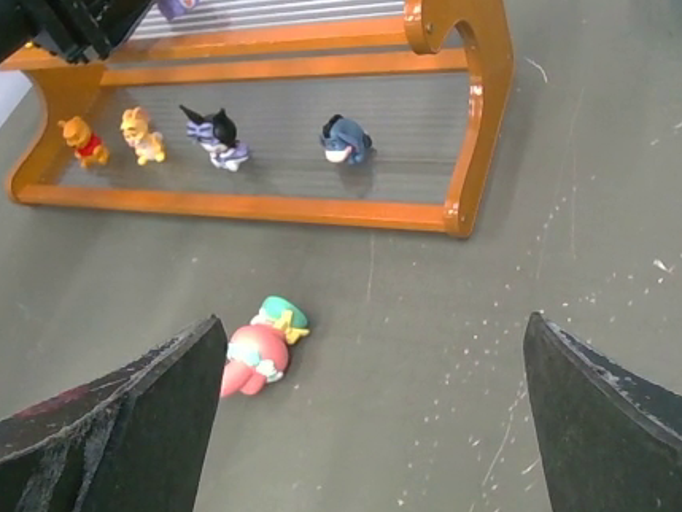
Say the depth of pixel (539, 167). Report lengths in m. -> The camera is 0.463 m from pixel (539, 167).
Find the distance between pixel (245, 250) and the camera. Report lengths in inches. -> It's roughly 20.9 in from the lens.
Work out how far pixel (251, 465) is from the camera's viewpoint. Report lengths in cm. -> It's 42.0 cm away.
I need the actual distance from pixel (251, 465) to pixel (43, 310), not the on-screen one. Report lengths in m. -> Somewhere around 0.282 m.
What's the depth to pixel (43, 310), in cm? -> Somewhere near 58.5 cm.
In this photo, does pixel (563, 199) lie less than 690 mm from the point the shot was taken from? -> yes
